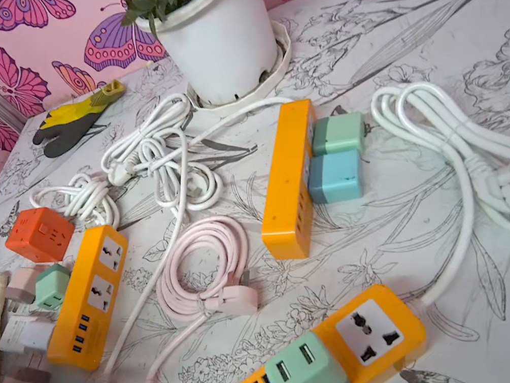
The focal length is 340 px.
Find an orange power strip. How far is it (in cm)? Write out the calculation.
Position in the image: (76, 346)
Opposite edges: (66, 290), (113, 304)
Size in pixels = √((113 - 66)² + (304 - 290)²) = 49 px
Actual size ≈ 5.6 cm
Distance from the camera = focal length × actual size / size in pixels = 340 × 5.6 / 49 = 38.9 cm
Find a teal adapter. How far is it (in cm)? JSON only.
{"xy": [306, 375], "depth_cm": 20.6}
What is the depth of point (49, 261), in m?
0.520
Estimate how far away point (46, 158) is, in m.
0.713
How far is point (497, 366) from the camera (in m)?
0.227
